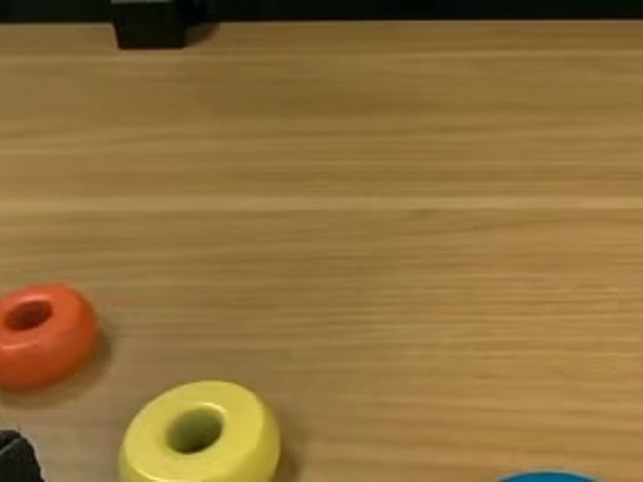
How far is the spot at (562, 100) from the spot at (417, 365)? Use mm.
approx. 229 millimetres

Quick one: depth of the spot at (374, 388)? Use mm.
approx. 325 millimetres

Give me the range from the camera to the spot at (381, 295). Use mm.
approx. 367 millimetres

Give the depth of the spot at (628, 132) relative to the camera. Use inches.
approx. 17.9 inches

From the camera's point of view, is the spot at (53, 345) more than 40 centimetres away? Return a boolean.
false

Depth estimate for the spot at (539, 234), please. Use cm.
approx. 38.9 centimetres

